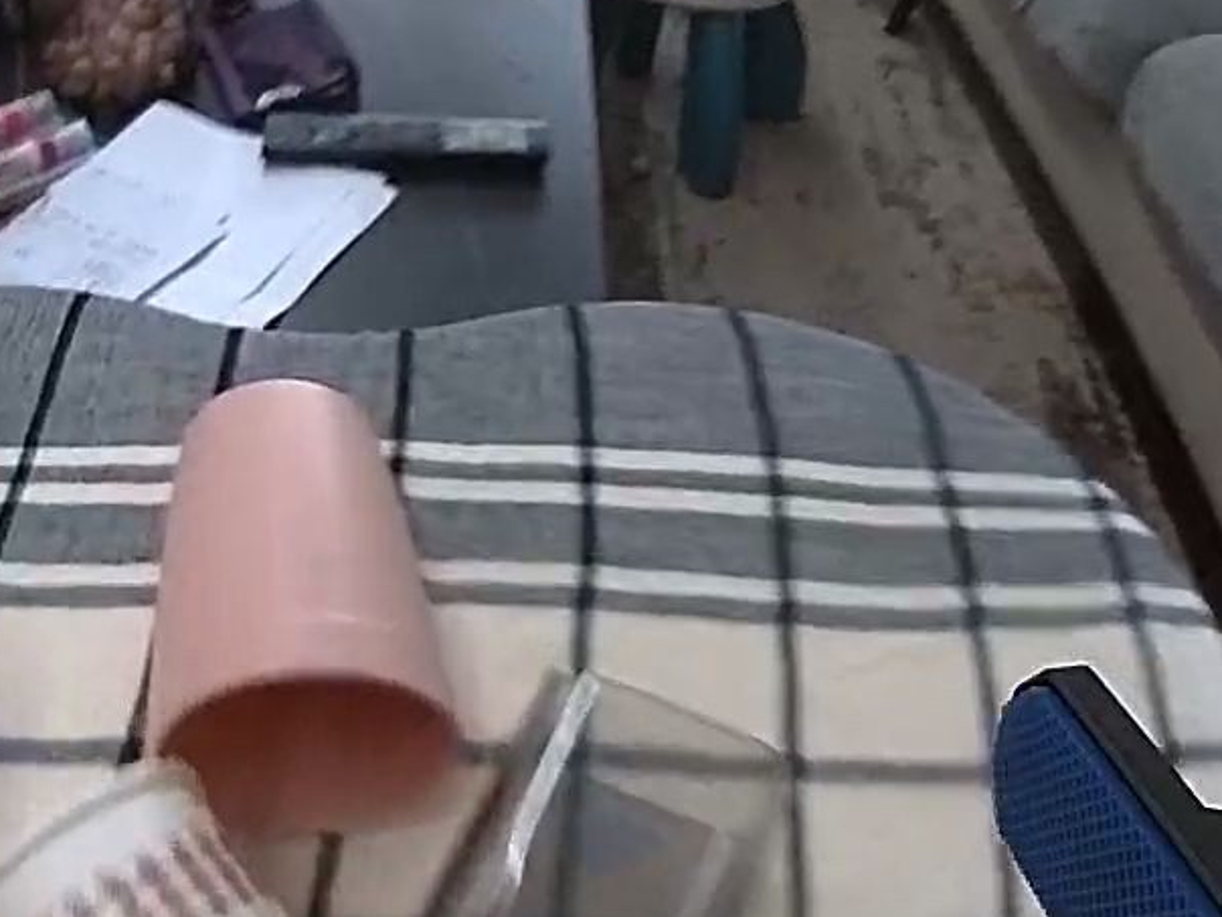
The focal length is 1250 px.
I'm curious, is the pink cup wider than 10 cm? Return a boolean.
false
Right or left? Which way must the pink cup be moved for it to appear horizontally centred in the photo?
right
